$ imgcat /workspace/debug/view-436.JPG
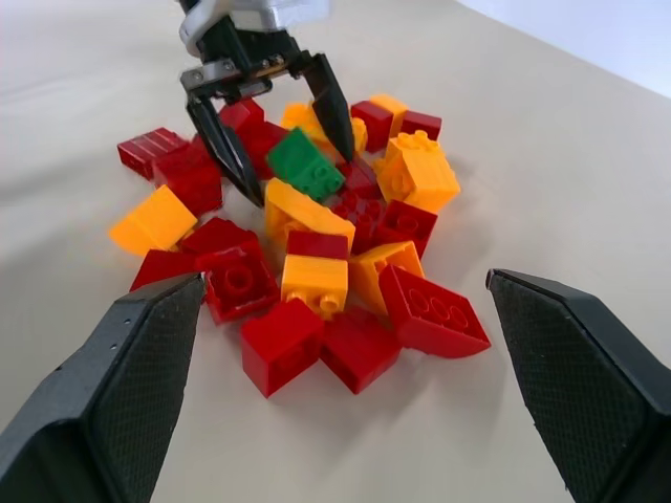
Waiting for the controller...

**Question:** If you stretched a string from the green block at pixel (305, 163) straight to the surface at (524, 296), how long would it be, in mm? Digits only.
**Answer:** 171

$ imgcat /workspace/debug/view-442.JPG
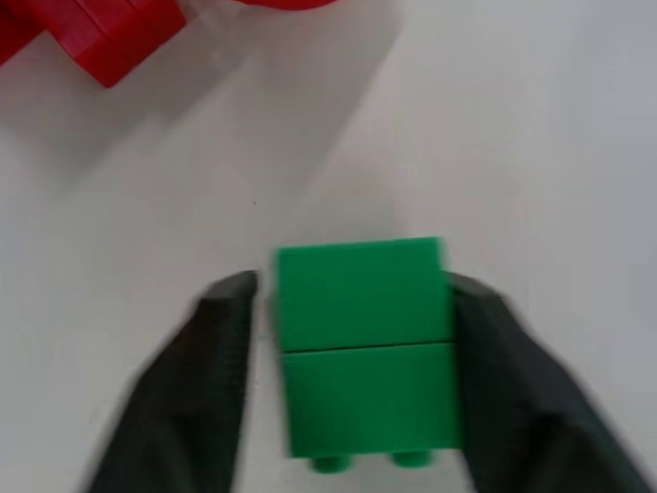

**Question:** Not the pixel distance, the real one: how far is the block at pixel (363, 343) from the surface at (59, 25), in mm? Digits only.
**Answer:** 93

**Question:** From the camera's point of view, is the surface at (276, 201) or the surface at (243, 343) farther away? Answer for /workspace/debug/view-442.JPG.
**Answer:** surface at (276, 201)

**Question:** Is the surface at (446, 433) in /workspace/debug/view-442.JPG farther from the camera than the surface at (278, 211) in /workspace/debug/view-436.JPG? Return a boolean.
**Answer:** false

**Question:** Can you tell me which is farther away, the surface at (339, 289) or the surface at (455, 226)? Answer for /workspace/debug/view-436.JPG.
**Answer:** surface at (455, 226)

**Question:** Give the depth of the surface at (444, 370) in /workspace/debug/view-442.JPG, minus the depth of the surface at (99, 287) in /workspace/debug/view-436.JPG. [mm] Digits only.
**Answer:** -130

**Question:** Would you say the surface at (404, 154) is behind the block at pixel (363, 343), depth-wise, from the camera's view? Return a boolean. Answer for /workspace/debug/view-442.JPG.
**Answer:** true

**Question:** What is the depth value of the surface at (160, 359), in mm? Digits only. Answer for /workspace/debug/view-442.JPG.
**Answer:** 69

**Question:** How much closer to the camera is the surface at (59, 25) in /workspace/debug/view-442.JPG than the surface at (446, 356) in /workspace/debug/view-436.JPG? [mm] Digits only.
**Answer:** 112

